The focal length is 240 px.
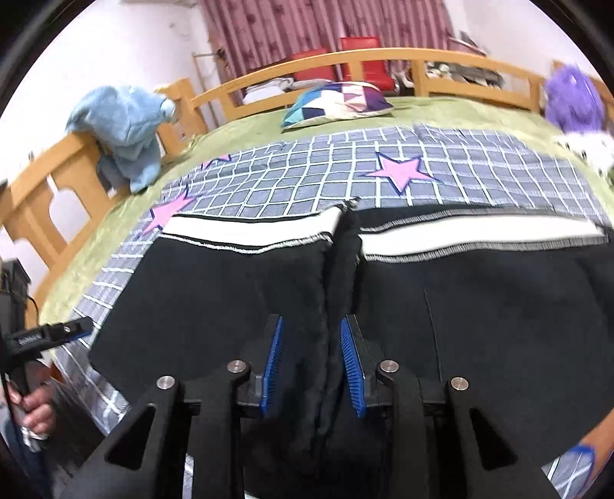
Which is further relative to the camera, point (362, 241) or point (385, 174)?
point (385, 174)

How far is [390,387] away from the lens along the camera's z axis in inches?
2.68

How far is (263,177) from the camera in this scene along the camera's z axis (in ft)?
1.377

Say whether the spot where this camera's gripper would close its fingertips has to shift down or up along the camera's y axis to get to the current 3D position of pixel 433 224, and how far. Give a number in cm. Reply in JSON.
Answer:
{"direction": "up", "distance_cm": 7.2}

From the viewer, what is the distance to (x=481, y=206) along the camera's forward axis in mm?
199

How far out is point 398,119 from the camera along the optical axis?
0.572 meters

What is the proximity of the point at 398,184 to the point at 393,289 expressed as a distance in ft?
0.634

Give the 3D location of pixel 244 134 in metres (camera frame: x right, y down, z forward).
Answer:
(-0.259, -0.489, 0.793)

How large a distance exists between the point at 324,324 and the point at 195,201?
1.313 feet

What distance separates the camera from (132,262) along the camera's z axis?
342 mm

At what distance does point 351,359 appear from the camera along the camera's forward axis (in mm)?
85

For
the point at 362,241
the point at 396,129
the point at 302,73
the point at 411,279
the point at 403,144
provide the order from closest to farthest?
the point at 411,279 → the point at 362,241 → the point at 403,144 → the point at 396,129 → the point at 302,73

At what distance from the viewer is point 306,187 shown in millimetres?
358

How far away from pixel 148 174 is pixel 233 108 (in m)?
0.567

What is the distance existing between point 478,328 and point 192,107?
1405 millimetres

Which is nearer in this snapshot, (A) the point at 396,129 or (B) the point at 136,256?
(B) the point at 136,256

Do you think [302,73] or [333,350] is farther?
[302,73]

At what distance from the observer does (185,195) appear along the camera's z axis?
0.480 metres

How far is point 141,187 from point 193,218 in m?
0.604

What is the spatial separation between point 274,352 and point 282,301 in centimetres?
10.3

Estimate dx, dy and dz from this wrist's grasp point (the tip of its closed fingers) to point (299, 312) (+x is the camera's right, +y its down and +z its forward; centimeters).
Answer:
(-1.0, 0.2, 4.7)

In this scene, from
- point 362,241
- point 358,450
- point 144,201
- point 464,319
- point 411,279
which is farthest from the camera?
point 144,201

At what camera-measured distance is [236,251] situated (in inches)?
9.32

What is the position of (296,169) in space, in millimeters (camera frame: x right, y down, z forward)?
(-28, -170, 415)

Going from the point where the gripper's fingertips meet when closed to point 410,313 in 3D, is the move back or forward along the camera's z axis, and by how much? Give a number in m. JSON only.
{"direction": "forward", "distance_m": 0.040}

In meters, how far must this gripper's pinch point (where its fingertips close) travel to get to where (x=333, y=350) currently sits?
0.036

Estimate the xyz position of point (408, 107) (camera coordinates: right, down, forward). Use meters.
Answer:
(0.341, -0.546, 0.659)
